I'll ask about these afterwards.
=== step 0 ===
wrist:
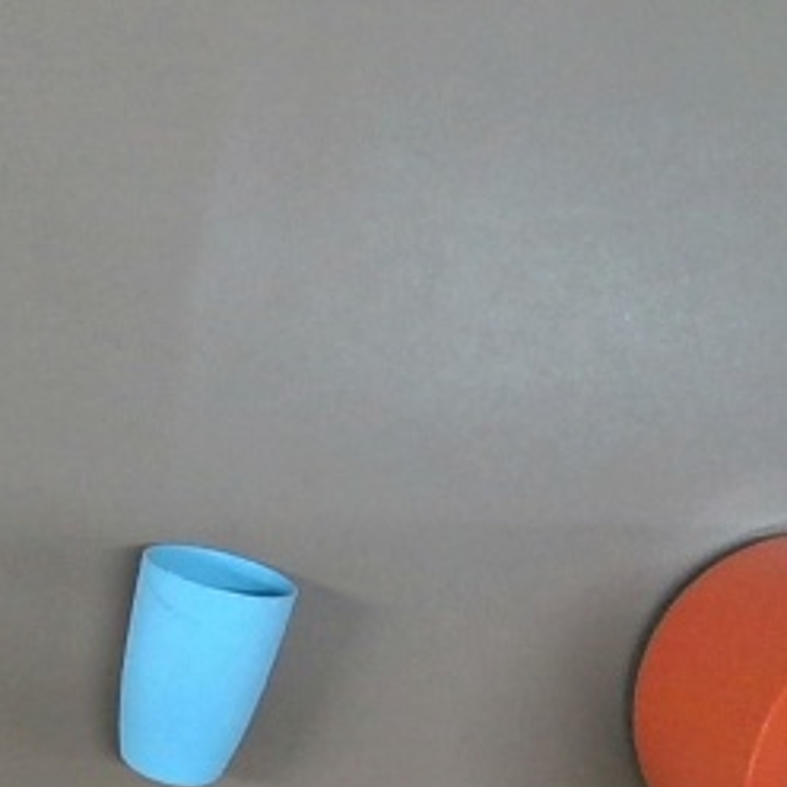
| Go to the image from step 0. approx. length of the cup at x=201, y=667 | 12.0 cm |
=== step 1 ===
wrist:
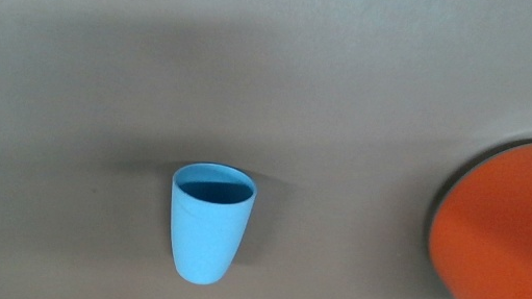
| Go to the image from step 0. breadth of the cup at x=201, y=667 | 7.4 cm |
